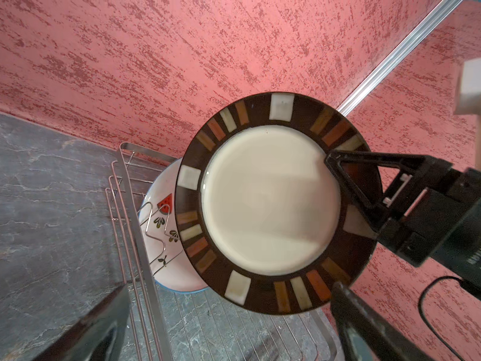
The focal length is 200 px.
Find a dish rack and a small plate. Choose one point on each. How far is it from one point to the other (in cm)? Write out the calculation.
Dish rack: pixel (183, 326), depth ≈ 31.4 cm
Small plate: pixel (175, 273), depth ≈ 30.2 cm
Difference across the image ≈ 8.2 cm
Depth difference = 31.4 - 30.2 = 1.2 cm
Distance = sqrt(difference across the image^2 + depth difference^2) = sqrt(8.2^2 + 1.2^2) = 8.3 cm
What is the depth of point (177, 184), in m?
0.26
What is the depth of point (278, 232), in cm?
23.1
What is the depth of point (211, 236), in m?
0.26
